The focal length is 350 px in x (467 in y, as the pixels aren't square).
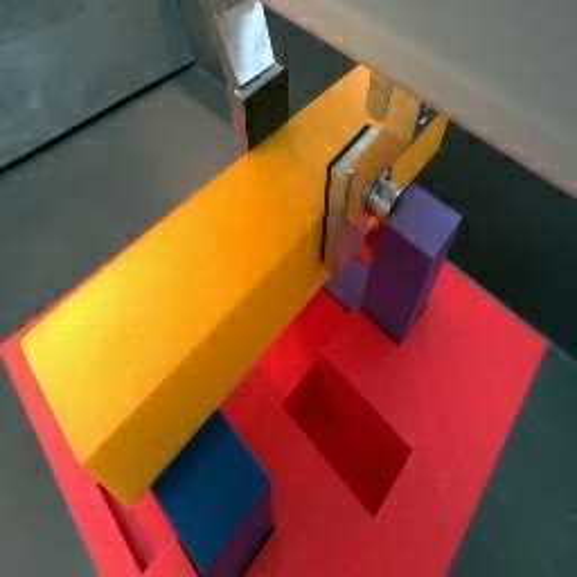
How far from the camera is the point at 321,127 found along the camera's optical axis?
14.6 cm

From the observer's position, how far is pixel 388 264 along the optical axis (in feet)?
0.608

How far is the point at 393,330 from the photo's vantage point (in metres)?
0.203

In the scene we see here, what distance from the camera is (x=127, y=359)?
92mm

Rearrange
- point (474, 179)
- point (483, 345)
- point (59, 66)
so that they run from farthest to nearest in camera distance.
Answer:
point (59, 66), point (474, 179), point (483, 345)

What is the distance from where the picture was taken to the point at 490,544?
0.673 ft

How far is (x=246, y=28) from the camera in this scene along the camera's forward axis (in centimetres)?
11.8

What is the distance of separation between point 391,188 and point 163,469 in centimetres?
9.8

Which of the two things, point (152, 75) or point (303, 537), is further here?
point (152, 75)

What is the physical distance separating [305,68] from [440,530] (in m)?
0.323

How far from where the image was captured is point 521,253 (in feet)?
0.863

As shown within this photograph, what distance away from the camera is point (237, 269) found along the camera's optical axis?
107 mm

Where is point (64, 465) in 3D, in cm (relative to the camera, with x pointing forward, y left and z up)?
(17.1, 10.7, -6.5)

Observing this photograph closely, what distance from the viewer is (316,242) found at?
0.125 meters

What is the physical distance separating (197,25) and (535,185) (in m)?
0.383

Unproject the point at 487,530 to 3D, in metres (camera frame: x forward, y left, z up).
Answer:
(0.209, -0.123, -0.109)

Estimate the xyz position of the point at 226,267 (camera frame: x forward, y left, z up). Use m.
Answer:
(0.107, 0.017, 0.005)

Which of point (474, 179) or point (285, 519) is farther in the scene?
point (474, 179)

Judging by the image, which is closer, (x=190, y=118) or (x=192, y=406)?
(x=192, y=406)

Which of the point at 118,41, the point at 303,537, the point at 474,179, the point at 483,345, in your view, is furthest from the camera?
the point at 118,41

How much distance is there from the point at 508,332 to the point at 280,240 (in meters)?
0.170

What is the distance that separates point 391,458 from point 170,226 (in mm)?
153

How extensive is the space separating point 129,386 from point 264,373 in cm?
12.4
